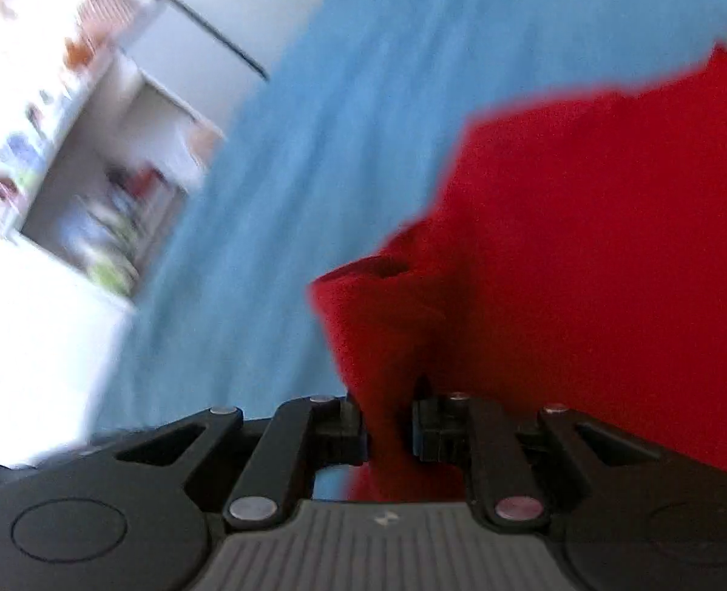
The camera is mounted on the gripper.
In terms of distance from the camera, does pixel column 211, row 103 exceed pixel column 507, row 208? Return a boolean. true
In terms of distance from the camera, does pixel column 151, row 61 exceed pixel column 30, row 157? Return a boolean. false
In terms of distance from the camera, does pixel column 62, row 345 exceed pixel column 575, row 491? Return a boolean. true
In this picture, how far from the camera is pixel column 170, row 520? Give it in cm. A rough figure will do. 6 centimetres
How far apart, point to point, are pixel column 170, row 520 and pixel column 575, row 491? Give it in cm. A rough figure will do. 6 centimetres
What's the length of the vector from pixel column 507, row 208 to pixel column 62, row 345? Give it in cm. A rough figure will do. 127 centimetres
